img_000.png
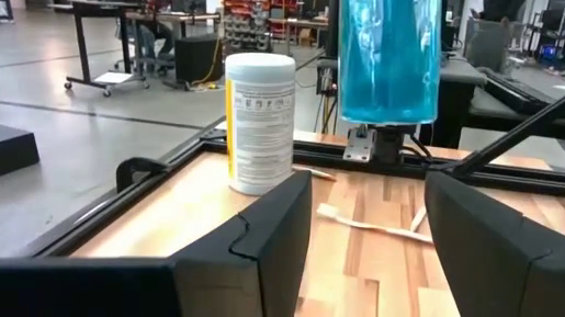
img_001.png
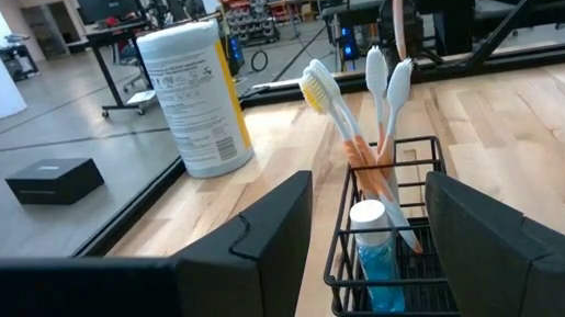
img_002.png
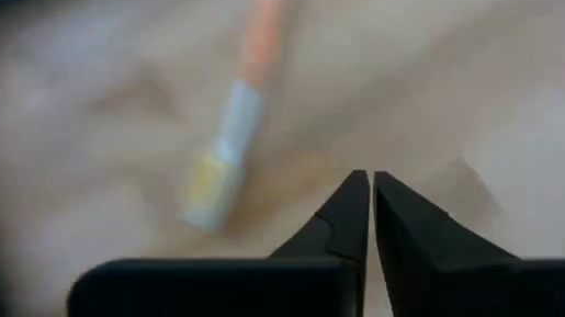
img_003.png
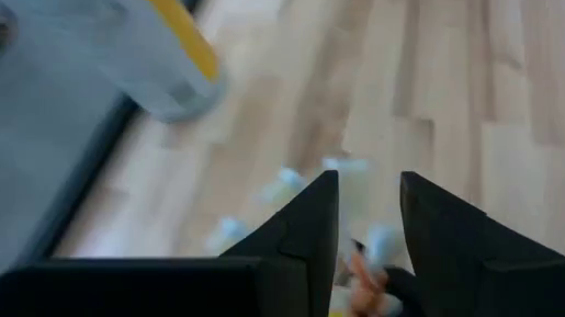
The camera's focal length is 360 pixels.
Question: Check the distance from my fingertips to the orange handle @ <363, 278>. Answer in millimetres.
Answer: 186

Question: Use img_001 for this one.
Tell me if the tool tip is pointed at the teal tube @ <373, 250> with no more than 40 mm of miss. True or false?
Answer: false

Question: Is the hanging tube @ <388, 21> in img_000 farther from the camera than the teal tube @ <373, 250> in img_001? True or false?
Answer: false

